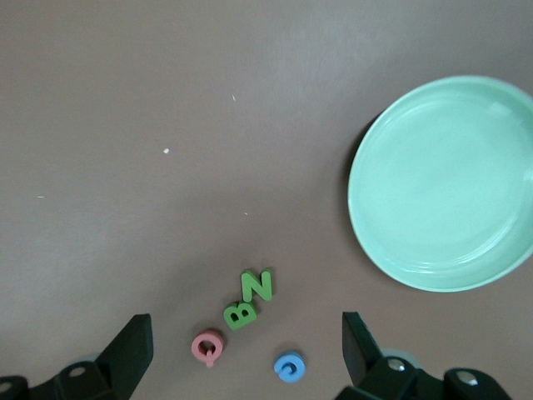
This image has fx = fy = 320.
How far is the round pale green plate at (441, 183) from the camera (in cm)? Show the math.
Physical size ≈ 19.6 cm
Edges: (440, 80), (440, 291)
Size in pixels = 291 - 80 = 211 px
Distance = focal length * physical size / size in pixels = 320 * 19.6 / 211 = 29.7 cm
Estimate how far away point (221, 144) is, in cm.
31.0
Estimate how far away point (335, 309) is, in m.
0.338
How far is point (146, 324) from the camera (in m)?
0.143
